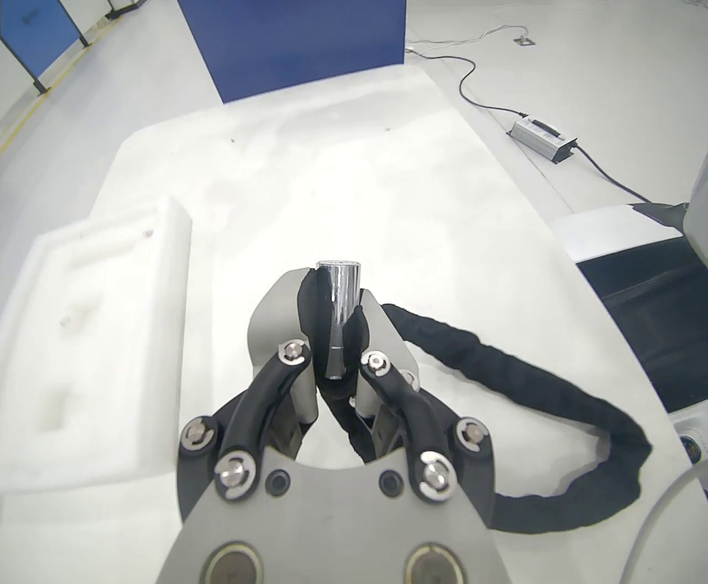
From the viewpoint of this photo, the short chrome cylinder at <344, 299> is 11.5 centimetres away.
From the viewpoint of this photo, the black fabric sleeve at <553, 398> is 19.5 centimetres away.
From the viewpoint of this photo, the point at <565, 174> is 110.8 centimetres away.
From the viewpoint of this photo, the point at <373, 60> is 52.4 centimetres away.
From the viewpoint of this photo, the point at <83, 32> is 332.8 centimetres away.
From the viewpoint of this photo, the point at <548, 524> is 16.0 centimetres away.
